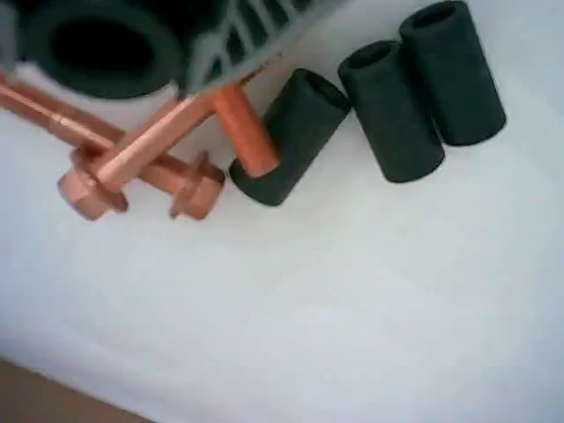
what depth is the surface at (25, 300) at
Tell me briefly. Somewhere near 232 millimetres.
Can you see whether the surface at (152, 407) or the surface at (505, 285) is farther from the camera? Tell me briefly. It's the surface at (505, 285).
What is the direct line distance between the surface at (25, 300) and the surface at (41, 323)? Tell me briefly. Somewhere around 19 millimetres.
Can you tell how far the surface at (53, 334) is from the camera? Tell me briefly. I'd estimate 224 millimetres.
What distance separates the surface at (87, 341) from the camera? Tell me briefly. It's 223 millimetres away.
